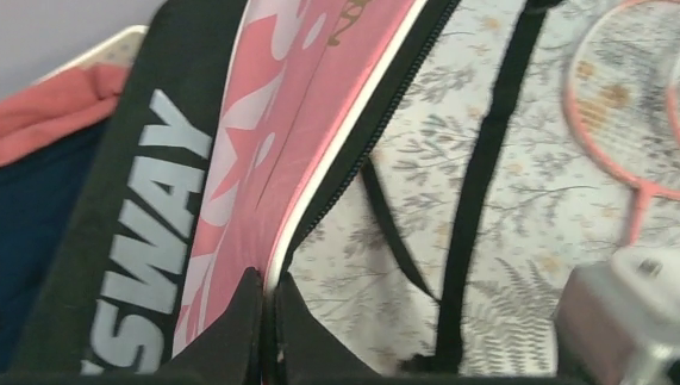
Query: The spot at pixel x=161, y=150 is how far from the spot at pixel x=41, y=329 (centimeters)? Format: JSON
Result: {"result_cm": 14.8}
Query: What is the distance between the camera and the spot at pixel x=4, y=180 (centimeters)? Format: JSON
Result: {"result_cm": 39.8}
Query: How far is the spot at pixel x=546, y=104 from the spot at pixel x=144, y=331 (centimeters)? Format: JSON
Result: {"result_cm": 43.8}
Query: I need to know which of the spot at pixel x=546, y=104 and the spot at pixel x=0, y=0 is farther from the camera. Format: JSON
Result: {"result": "spot at pixel x=546, y=104"}
